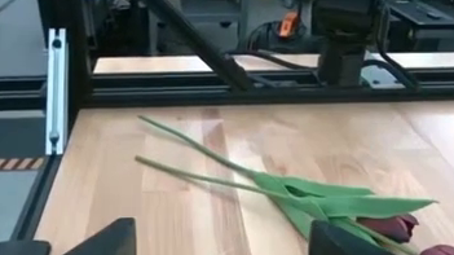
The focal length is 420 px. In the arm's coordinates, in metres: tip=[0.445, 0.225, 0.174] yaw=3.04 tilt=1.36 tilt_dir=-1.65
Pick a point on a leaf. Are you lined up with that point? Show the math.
Leaf: pixel (343, 206)
Where the gripper would land if it went straight down: below the image
Gap right in the image ~ 0.110 m
Gap up in the image ~ 0.194 m
Image right, in the arm's axes = (cos(yaw), sin(yaw)) = (cos(3.04), sin(3.04)) = (-0.995, 0.101)
Image up, in the arm's axes = (-sin(yaw), cos(yaw)) = (-0.101, -0.995)
Move = gap right * image right + gap up * image up = 0.110 * (-0.995, 0.101) + 0.194 * (-0.101, -0.995) = (-0.129, -0.182) m
Target = tip + move = (0.445, 0.225) + (-0.129, -0.182) = (0.316, 0.043) m
Length of the move = sqrt((-0.129)**2 + (-0.182)**2) = 0.223 m
Lined up (within 0.02 m)? 0.223 >= 0.02, so no
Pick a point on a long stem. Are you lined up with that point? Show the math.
Long stem: pixel (171, 131)
Where the gripper would land if it went straight down: below the image
Gap right in the image ~ -0.043 m
Gap up in the image ~ 0.360 m
Image right, in the arm's axes = (cos(yaw), sin(yaw)) = (cos(3.04), sin(3.04)) = (-0.995, 0.101)
Image up, in the arm's axes = (-sin(yaw), cos(yaw)) = (-0.101, -0.995)
Move = gap right * image right + gap up * image up = -0.043 * (-0.995, 0.101) + 0.360 * (-0.101, -0.995) = (0.006, -0.363) m
Target = tip + move = (0.445, 0.225) + (0.006, -0.363) = (0.451, -0.138) m
Length of the move = sqrt(0.006**2 + (-0.363)**2) = 0.363 m
Lined up (within 0.02 m)? 0.363 >= 0.02, so no
